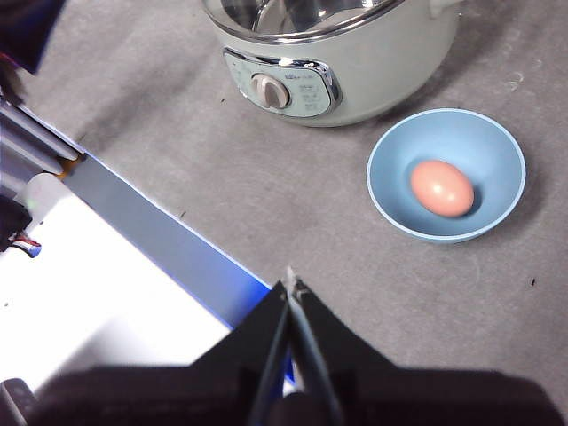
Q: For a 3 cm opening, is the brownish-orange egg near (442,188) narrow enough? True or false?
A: false
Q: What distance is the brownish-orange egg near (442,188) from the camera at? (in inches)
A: ~13.4 in
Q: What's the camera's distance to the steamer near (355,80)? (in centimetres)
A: ~35.2 cm
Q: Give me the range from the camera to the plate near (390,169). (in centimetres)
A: ~36.8 cm
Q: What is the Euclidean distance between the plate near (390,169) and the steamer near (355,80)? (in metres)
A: ~0.086 m
